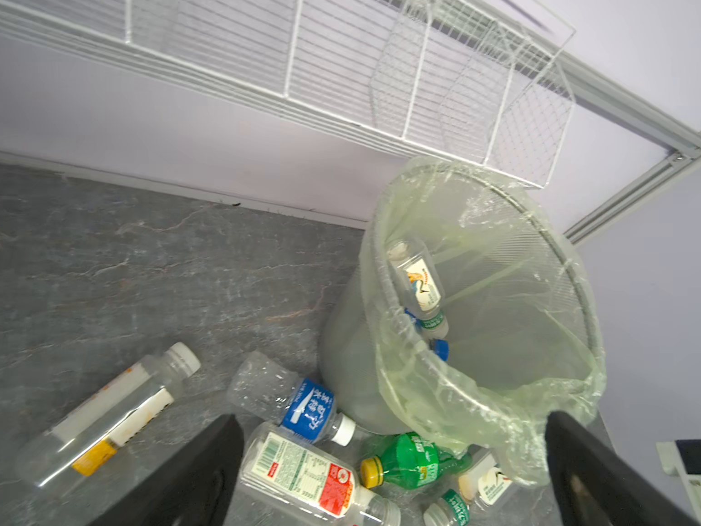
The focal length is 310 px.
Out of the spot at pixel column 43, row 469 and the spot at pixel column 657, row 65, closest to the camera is the spot at pixel column 43, row 469.
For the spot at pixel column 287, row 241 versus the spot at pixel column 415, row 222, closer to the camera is the spot at pixel column 415, row 222.
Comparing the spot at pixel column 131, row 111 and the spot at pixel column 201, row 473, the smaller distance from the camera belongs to the spot at pixel column 201, row 473.
